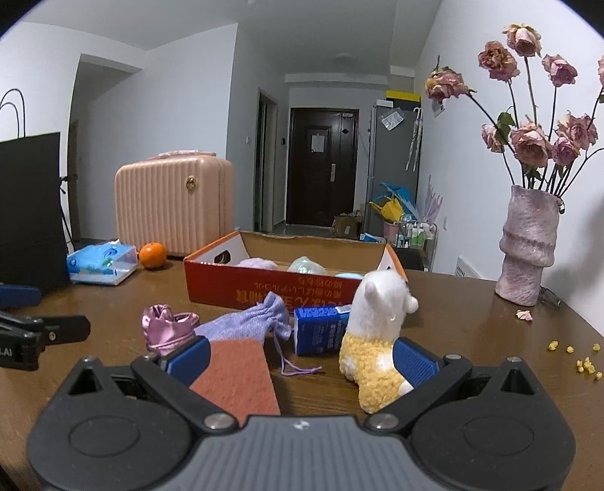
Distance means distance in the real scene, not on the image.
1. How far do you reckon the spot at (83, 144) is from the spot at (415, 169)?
About 4.56 metres.
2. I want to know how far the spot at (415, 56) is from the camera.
About 2.37 metres.
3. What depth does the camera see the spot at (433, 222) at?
About 2.02 metres.
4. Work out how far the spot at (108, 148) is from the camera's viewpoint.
About 2.82 metres.
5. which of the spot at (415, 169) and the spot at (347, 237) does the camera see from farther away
The spot at (347, 237).
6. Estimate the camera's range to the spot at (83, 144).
About 2.88 metres.
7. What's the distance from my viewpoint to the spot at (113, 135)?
About 2.75 metres.
